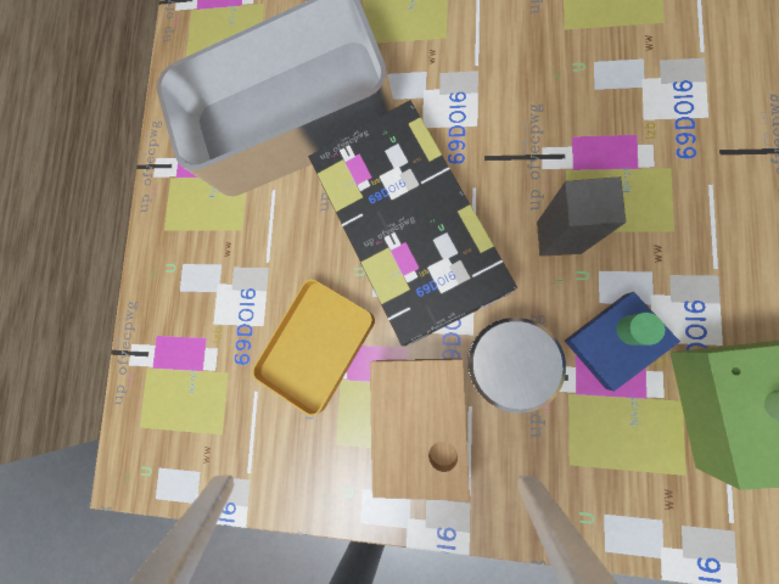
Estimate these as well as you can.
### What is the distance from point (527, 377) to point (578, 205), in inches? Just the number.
6.0

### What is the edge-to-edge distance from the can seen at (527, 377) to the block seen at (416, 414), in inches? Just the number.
0.2

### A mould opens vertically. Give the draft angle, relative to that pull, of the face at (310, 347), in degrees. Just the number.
90

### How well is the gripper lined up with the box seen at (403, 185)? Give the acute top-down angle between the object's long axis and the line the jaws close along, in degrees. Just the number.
63

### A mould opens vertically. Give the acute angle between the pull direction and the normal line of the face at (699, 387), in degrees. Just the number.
90

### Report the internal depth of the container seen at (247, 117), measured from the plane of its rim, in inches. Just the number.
2.5

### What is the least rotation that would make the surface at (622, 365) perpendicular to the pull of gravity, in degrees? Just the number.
0

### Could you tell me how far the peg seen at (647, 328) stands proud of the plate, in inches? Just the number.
1.1

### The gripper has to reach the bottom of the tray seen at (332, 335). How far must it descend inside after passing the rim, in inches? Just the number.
0.6

